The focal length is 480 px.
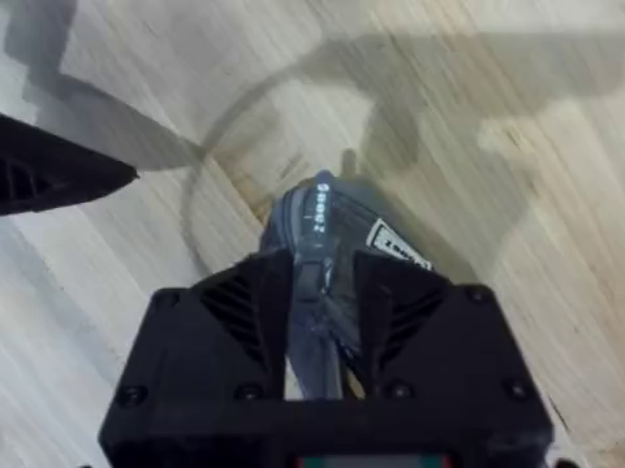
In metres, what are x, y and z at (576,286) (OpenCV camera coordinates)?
(0.151, 0.030, 0.271)

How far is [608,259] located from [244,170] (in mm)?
212

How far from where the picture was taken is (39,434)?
1.154 ft

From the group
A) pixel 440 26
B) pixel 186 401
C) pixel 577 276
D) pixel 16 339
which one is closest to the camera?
pixel 186 401

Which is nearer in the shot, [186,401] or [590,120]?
[186,401]

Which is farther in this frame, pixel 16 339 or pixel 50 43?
pixel 16 339

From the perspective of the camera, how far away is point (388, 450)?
0.09 meters

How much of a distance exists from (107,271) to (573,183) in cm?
28.2

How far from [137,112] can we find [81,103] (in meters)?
0.03

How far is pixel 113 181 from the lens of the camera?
0.661 feet

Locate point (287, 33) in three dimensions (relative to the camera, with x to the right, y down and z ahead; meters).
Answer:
(-0.014, -0.108, 0.254)

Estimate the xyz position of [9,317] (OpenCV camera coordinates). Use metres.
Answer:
(-0.205, 0.057, 0.327)

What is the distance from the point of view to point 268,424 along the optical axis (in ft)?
0.32

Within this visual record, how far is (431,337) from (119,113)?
231 millimetres

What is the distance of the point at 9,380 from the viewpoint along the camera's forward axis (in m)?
0.34

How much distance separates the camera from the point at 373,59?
0.25 metres

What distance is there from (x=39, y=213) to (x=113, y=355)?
10.5cm

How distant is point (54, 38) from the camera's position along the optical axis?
270 mm

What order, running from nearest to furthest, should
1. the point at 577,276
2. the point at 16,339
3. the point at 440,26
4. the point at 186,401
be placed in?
the point at 186,401, the point at 440,26, the point at 577,276, the point at 16,339

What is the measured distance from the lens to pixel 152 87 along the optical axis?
27.1 centimetres

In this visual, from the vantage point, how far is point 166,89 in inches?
10.63

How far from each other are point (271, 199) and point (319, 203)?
0.186 feet
